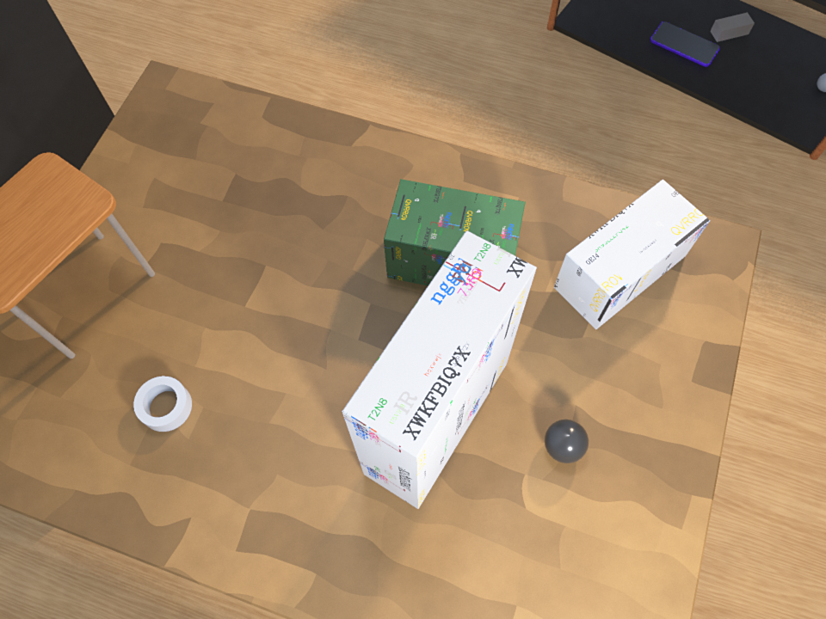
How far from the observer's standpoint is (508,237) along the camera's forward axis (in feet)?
2.234

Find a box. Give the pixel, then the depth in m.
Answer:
[441,225], 0.687 m

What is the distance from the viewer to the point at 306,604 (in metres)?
0.625

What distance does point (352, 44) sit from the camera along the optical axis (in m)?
1.706

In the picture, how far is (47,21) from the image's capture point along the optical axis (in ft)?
2.879

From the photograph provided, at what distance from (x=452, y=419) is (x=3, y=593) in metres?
1.057

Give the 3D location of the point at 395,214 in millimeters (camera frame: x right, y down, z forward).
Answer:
(-17, -91, 693)

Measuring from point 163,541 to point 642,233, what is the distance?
1.715 feet

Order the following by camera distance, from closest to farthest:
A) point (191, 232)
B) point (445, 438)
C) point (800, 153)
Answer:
1. point (445, 438)
2. point (191, 232)
3. point (800, 153)

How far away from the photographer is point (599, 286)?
0.669 meters

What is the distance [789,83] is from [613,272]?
4.092 feet

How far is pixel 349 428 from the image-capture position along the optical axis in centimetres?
52.0

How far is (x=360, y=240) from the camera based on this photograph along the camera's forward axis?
0.774m

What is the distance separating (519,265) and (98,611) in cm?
104.5

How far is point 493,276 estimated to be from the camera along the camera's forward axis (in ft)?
1.719

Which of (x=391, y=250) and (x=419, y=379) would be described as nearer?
(x=419, y=379)

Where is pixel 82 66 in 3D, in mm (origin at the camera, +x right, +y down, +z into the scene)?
(-437, -321, 959)

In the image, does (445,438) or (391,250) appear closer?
(445,438)
